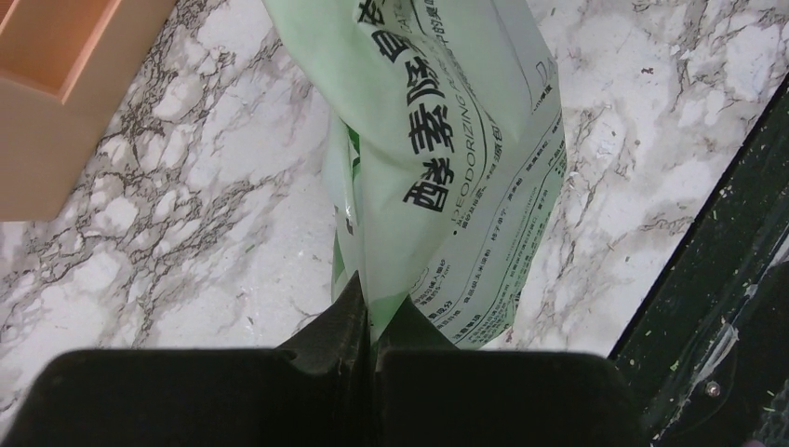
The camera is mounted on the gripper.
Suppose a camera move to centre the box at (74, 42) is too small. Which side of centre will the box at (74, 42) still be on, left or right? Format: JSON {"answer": "left"}
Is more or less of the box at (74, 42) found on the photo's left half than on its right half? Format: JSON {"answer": "more"}
